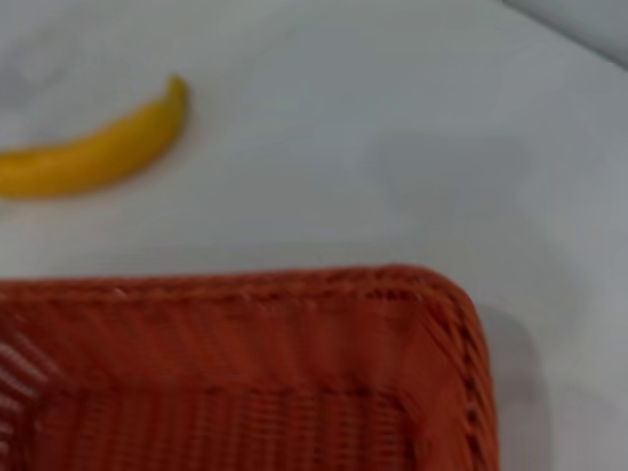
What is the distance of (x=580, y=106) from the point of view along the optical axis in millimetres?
382

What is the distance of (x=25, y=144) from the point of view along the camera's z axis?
463mm

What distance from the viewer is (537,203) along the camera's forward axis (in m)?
0.351

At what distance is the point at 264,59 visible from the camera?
459 mm

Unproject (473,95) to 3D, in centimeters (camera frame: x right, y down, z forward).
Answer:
(10.3, -9.5, 40.2)

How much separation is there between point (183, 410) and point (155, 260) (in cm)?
10.4

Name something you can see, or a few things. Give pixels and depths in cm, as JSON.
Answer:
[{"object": "banana", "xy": [93, 158], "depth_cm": 40.3}]

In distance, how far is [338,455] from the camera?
11.85 inches

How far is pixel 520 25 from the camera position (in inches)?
16.82

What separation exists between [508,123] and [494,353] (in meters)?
0.155

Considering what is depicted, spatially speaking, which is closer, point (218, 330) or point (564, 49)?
point (218, 330)

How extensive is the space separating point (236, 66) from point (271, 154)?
9.6 cm

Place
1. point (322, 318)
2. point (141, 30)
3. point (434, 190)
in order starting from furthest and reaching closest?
point (141, 30)
point (434, 190)
point (322, 318)

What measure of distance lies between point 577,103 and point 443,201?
11.1 cm

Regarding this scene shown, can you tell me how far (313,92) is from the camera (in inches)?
16.97

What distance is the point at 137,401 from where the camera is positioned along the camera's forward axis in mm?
334

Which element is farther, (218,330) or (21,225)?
(21,225)

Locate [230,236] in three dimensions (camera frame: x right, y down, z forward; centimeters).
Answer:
(-5.8, 0.0, 38.2)
